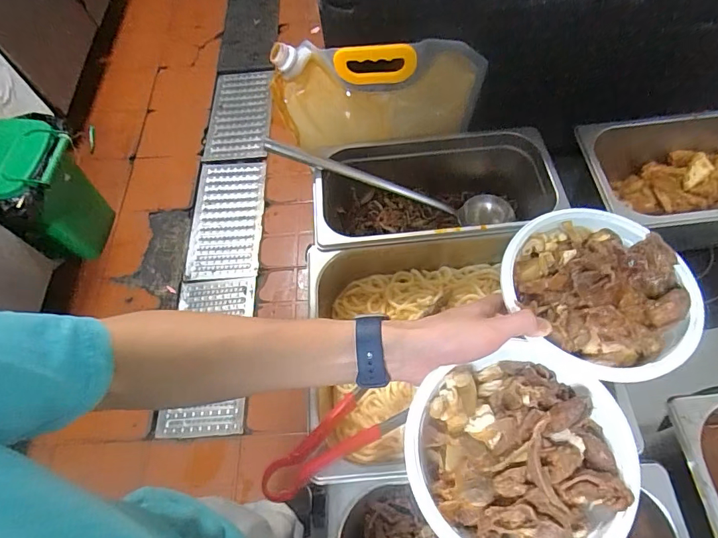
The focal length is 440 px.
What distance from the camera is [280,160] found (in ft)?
6.73

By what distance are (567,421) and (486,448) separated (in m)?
0.07

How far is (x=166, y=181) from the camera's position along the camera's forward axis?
220.8 centimetres

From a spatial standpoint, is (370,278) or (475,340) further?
(370,278)

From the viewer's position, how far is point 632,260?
39.7cm

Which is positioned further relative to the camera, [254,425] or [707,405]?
[254,425]

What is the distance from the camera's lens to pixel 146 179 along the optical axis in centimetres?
220.5

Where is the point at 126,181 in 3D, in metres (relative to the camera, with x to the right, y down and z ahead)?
(-1.139, -0.429, 2.205)

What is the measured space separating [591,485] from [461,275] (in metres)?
0.30

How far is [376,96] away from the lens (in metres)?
0.60

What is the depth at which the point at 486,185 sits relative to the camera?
26.37 inches

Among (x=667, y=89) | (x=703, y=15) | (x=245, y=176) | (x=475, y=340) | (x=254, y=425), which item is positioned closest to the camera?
(x=475, y=340)

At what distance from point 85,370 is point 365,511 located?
0.33 meters

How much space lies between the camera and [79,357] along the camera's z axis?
319 mm

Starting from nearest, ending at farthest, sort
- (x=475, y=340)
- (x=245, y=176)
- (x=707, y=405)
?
(x=475, y=340), (x=707, y=405), (x=245, y=176)

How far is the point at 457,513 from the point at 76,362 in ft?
0.98

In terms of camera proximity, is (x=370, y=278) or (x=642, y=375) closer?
(x=642, y=375)

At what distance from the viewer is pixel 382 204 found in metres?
0.68

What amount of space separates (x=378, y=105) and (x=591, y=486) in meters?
0.50

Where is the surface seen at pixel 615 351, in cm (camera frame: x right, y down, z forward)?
(22.4, 7.2, 37.0)

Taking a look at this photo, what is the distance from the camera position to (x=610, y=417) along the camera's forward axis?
34.3 centimetres

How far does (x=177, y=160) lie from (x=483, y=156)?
6.249ft

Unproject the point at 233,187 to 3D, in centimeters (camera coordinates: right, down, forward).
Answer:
(-57.8, -37.9, 205.3)
